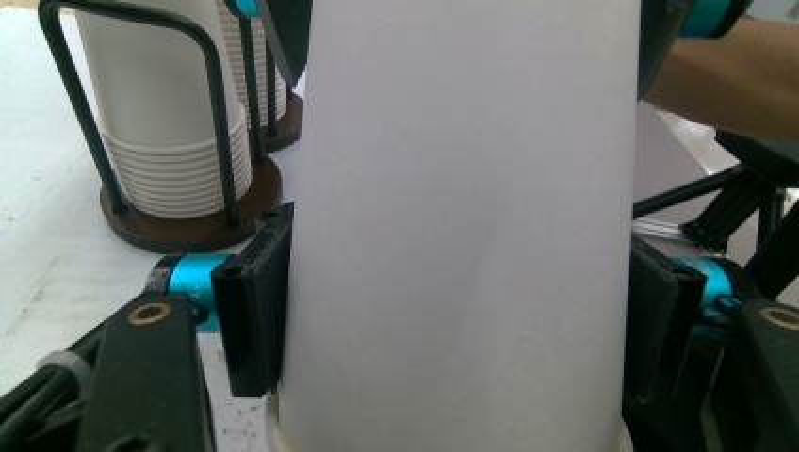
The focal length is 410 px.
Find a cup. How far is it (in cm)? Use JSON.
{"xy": [462, 206], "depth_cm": 6.3}
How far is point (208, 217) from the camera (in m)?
0.246
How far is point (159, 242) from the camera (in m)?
0.230
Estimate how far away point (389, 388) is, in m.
0.067
